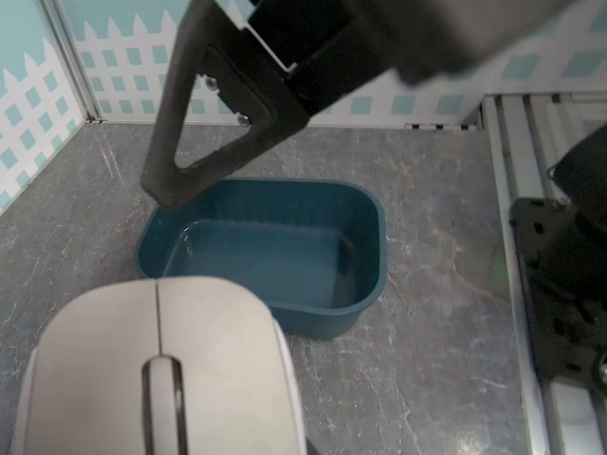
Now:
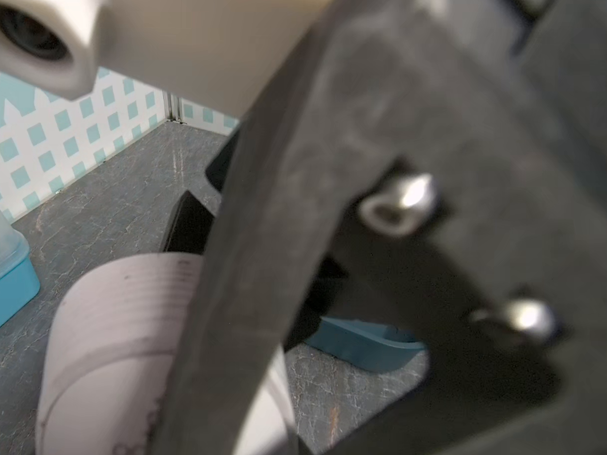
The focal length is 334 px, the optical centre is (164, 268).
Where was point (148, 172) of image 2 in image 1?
[74, 185]
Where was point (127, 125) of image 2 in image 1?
[44, 140]
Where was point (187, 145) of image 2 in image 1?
[110, 145]
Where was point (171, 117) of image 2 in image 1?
[89, 118]
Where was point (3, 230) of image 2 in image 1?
out of view
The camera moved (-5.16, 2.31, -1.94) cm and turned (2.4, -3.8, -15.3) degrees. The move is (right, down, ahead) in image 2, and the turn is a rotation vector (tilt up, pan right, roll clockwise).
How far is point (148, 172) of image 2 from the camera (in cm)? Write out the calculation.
In image 1: (74, 185)
Lens distortion: small
Corrected for the turn = (74, 185) rotated by (-2.4, 3.8, 15.3) degrees = (120, 183)
Shift in x = 120 - 148 = -28 px
Pixels from centre = 120 - 164 = -44 px
Depth = (focal length * move right - pixels from centre * move ahead) / shift = (334 * (-5.16) - (-44) * (-1.94)) / (-28) = (-1723.44 - 85.36) / (-28) = -1808.8 / (-28) = 64.6 cm
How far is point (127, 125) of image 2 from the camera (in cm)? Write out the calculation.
In image 1: (44, 140)
Lens distortion: small, but non-square pixels can throw off triangulation
Estimated depth: about 75.4 cm
